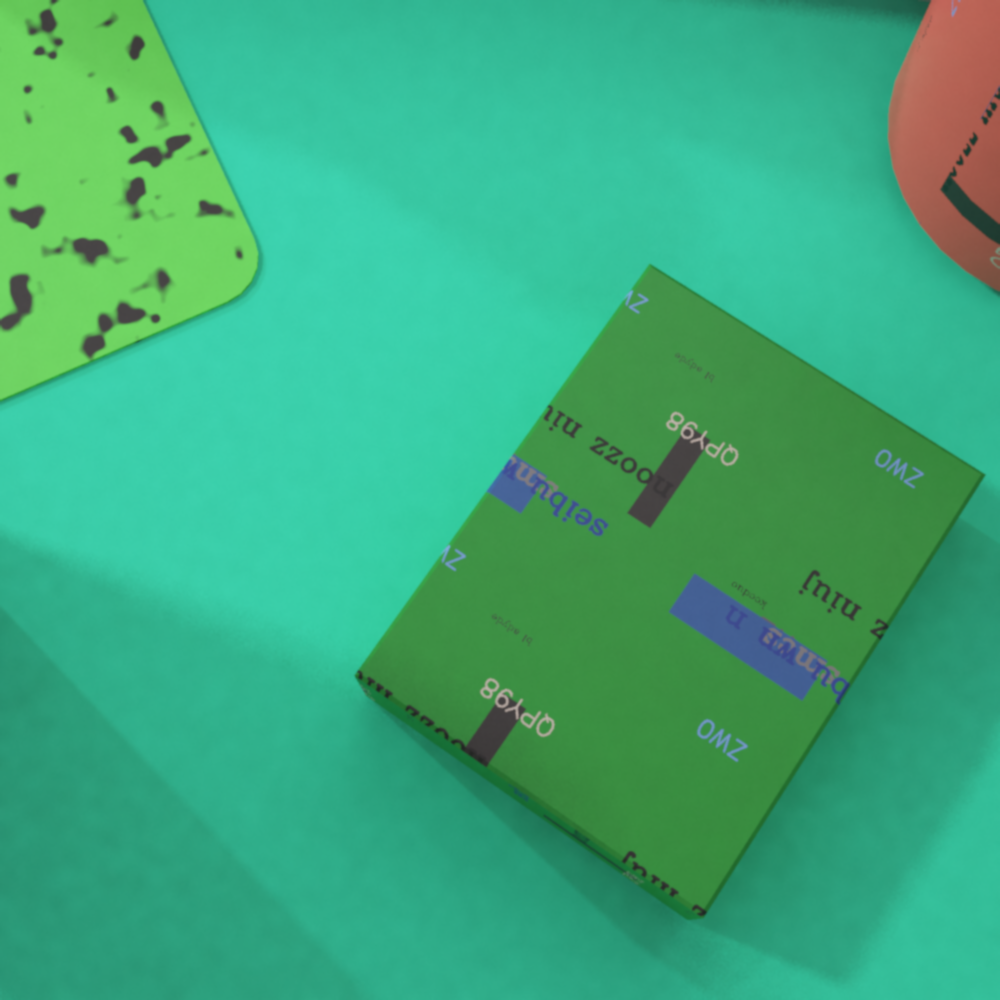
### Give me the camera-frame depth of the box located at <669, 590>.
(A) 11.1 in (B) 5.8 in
(A)

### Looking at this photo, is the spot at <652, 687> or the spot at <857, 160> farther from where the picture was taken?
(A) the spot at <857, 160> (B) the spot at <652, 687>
(A)

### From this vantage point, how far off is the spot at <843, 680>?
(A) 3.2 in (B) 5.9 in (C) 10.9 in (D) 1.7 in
(C)

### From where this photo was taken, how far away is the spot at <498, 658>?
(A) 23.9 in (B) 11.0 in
(B)

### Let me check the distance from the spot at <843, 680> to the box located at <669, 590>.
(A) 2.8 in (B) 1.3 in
(B)

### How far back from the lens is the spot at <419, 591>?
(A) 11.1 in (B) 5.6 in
(A)

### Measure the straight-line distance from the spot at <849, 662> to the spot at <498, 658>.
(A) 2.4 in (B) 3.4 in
(A)

